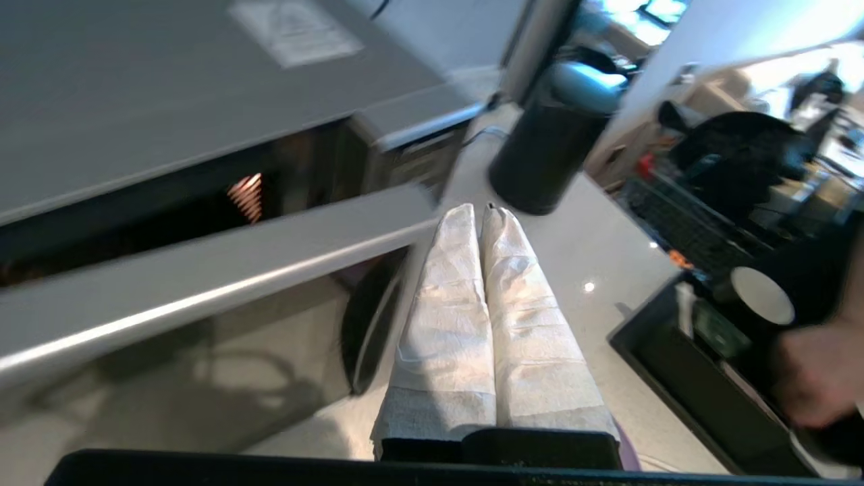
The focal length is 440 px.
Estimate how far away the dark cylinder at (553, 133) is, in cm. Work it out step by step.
Physical size ≈ 11.0 cm
Edge pixels: (522, 115), (587, 153)
Size in pixels = √((587 − 522)² + (153 − 115)²) = 75 px
Distance = focal length × physical size ÷ size in pixels = 440 × 11.0 ÷ 75 = 64.5 cm
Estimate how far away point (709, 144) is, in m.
1.15
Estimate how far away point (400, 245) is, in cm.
23.6
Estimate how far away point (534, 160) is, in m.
0.65
